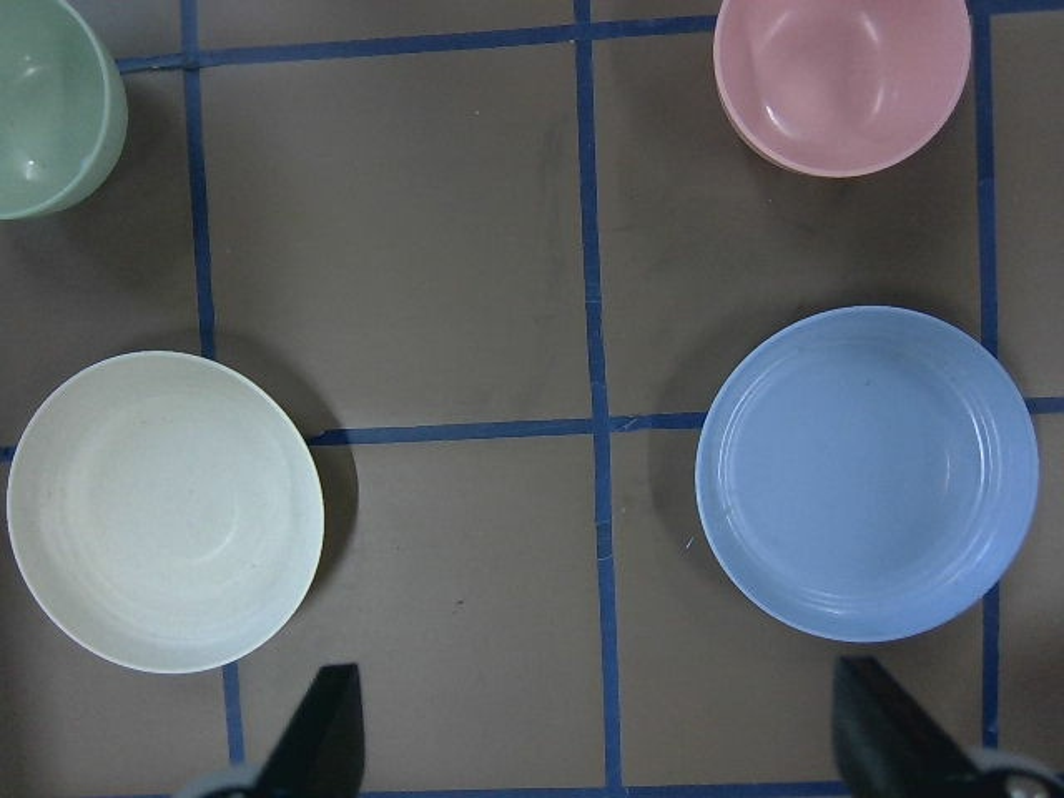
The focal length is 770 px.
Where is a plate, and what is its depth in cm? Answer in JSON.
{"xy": [866, 469], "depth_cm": 47.7}
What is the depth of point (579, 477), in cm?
48.9
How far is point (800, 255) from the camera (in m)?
0.475
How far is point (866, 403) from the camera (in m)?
0.474
